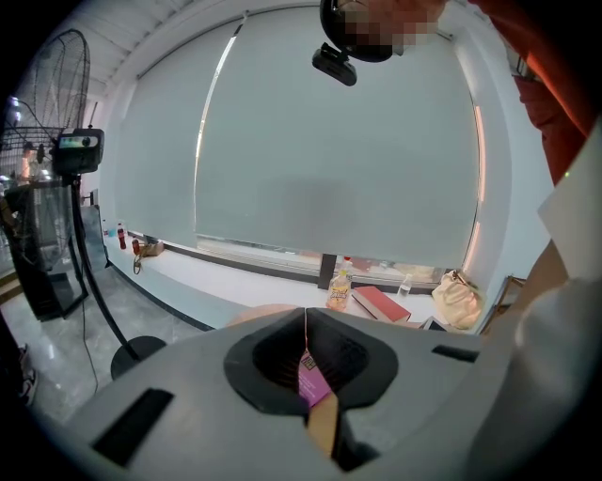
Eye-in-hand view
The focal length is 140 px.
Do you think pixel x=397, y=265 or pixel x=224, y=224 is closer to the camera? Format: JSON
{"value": "pixel x=224, y=224"}
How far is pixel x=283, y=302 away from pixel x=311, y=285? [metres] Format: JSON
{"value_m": 0.230}
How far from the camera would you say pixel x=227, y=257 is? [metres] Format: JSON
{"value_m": 0.915}
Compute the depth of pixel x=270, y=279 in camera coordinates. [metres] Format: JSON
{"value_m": 0.839}
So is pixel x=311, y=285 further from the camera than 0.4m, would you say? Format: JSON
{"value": true}
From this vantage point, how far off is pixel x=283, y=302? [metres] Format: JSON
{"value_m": 0.652}
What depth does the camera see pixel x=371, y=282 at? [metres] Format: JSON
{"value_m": 0.807}
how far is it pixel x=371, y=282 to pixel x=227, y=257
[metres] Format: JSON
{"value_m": 0.964}
